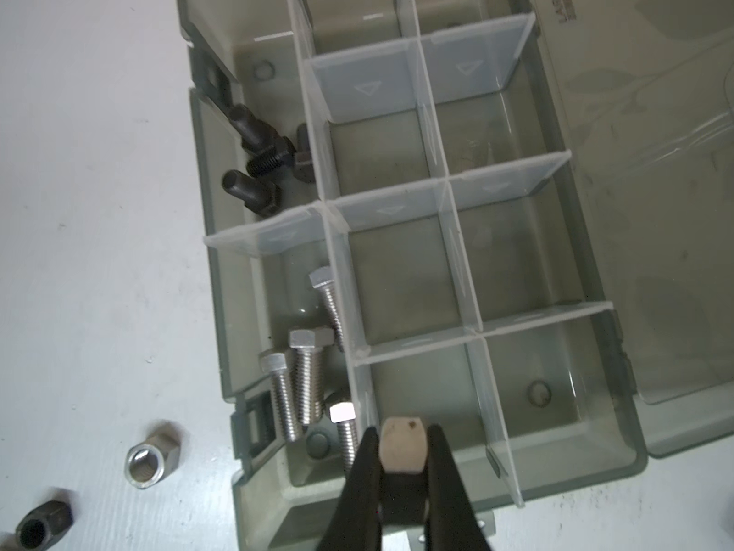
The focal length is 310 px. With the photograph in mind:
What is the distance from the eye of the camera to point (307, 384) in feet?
0.587

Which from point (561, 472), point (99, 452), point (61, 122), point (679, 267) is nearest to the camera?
point (561, 472)

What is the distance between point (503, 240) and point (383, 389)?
0.391ft

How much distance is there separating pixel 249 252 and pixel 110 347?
0.116 meters

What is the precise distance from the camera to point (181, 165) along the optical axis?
0.232 meters

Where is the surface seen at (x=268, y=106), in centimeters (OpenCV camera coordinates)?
(-6.8, -11.2, 22.6)

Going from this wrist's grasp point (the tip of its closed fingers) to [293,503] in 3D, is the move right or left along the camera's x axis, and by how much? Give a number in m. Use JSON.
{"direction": "left", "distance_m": 0.052}

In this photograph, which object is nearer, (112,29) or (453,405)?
(453,405)

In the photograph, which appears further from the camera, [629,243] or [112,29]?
[112,29]

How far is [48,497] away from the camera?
21.9 cm

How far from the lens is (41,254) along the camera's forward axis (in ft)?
0.777

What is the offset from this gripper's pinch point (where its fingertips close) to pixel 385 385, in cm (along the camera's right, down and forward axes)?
(0.2, 1.6, 10.2)

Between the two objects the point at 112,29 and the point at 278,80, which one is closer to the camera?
the point at 278,80

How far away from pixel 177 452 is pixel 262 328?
88 millimetres

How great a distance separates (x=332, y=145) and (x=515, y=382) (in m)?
0.190

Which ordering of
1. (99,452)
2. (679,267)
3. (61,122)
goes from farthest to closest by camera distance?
1. (61,122)
2. (99,452)
3. (679,267)

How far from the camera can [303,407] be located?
0.179 metres

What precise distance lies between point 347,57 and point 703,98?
0.813 ft

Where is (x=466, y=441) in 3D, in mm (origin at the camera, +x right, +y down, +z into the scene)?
(62, 96, 187)

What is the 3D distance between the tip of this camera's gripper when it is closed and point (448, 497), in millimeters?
30

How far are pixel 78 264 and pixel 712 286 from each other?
42.3 cm

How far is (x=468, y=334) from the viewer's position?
144mm

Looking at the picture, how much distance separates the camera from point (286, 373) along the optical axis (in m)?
0.187

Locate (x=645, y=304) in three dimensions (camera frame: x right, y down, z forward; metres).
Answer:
(0.182, 0.018, 0.181)

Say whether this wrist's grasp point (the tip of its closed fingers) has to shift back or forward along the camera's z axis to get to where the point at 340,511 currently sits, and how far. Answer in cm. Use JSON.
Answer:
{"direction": "back", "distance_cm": 3.0}

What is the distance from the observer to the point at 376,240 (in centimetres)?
20.6

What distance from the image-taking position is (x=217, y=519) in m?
0.205
